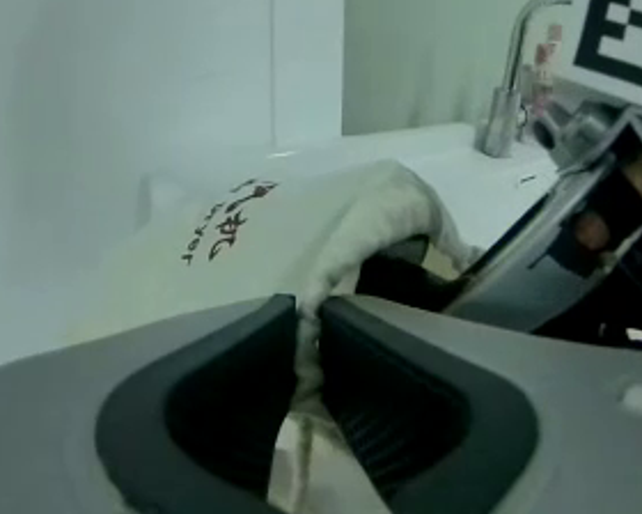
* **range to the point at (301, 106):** 40.1 centimeters
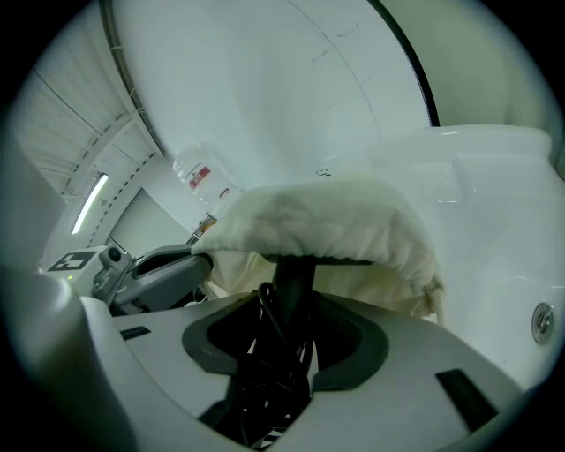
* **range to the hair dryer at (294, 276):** 10.3 centimeters
